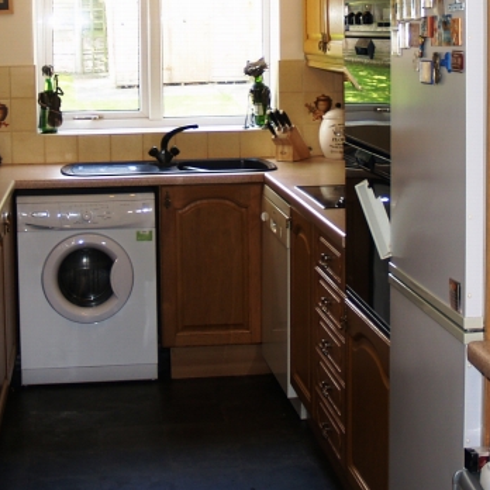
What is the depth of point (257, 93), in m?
4.789
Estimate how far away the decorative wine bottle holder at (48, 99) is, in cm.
470.7
